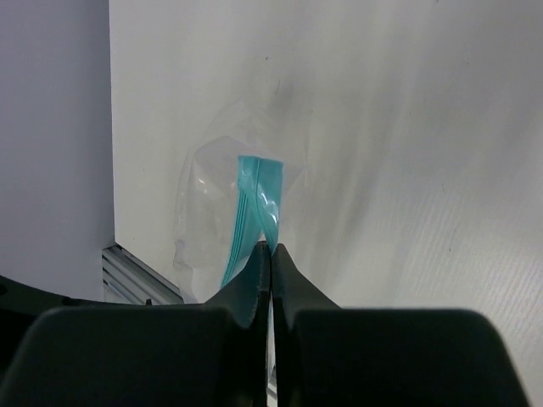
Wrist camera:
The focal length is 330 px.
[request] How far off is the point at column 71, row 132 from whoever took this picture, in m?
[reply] 0.550
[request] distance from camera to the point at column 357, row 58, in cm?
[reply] 27.9
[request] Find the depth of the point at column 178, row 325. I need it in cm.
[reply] 3.3
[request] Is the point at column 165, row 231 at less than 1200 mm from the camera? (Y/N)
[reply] Y
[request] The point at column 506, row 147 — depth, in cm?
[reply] 22.8
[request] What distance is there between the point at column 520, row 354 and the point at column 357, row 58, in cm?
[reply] 26.5
